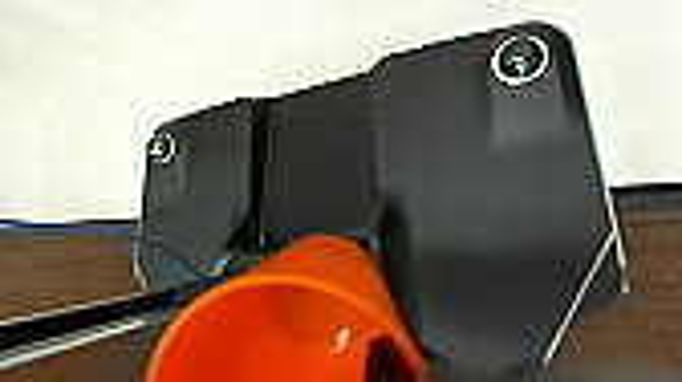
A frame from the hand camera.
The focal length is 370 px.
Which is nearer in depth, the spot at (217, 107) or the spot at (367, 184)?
Looks like the spot at (367, 184).

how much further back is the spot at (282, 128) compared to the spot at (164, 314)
33 centimeters.

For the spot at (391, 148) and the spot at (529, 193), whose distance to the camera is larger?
I think the spot at (391, 148).

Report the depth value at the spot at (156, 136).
I'd estimate 62 centimeters.

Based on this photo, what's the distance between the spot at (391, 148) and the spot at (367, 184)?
Straight line: 6 centimeters.

